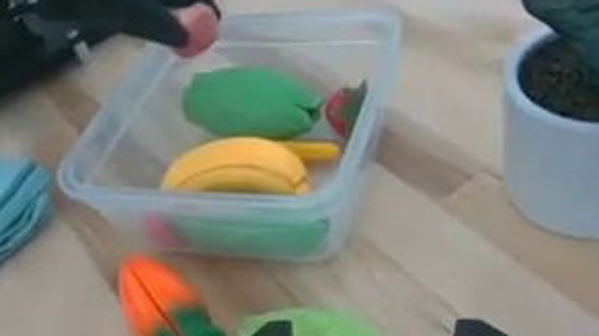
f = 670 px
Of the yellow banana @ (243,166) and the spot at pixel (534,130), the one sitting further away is the yellow banana @ (243,166).
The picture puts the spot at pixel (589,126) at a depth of 29.9 cm.
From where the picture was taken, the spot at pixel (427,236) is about 36.9 cm away.
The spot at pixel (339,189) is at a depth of 31.4 cm.
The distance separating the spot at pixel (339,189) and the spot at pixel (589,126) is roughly 11.6 cm.
